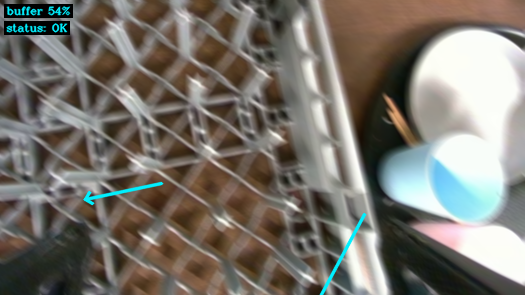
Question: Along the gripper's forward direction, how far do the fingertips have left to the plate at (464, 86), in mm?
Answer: 282

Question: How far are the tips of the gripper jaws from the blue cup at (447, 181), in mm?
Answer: 294

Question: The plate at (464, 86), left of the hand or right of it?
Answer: right

